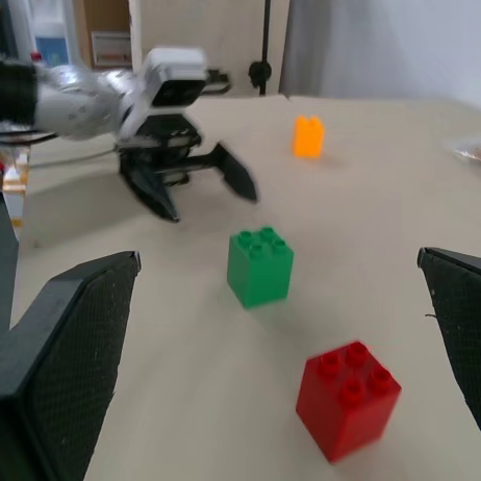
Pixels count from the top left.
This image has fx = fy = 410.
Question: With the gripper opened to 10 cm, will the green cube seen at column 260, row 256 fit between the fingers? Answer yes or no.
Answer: Yes.

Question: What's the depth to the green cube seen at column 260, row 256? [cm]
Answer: 25.2 cm.

